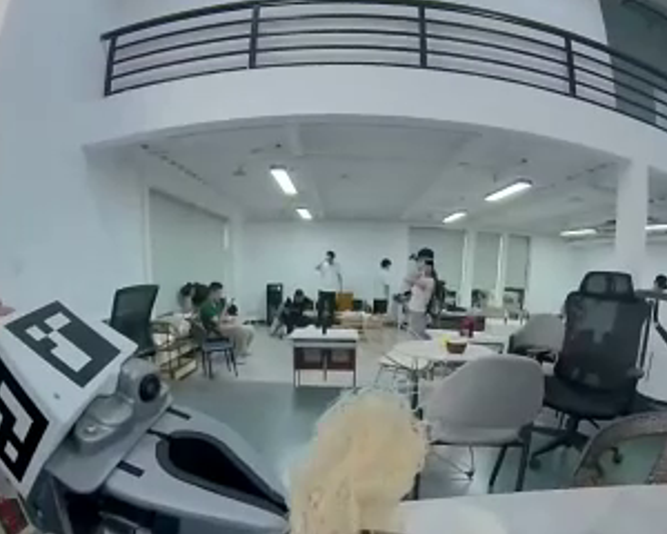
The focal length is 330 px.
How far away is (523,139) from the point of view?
2827 millimetres

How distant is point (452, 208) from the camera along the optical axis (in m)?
4.780

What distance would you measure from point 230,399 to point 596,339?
2.671 meters

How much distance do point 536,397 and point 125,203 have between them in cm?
391.9

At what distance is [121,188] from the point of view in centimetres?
329.0

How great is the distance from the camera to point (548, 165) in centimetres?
341.0

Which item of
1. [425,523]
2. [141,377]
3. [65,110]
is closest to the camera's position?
[141,377]

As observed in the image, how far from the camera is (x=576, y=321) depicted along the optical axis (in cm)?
179.6

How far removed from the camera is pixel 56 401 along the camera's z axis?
113 mm

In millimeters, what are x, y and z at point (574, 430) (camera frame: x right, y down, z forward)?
(1400, 850, 1510)

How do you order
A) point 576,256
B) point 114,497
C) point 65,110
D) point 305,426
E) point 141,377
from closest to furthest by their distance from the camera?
point 114,497 < point 141,377 < point 305,426 < point 65,110 < point 576,256

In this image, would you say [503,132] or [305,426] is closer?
[305,426]

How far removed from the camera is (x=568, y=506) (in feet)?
1.026

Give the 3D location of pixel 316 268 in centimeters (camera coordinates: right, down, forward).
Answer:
(-25.2, 1.0, 515.2)

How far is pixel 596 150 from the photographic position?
2.697 m

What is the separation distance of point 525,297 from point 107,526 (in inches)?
204.63

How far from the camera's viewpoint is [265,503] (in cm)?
14.0

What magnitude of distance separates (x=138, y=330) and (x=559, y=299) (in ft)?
16.853

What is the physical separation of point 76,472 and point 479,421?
113.1cm

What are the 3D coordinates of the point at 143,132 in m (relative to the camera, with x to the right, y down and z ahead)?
(-1.632, -1.252, 2.794)

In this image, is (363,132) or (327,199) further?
(327,199)

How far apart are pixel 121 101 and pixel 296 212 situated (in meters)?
2.895

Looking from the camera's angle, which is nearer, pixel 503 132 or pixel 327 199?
pixel 503 132
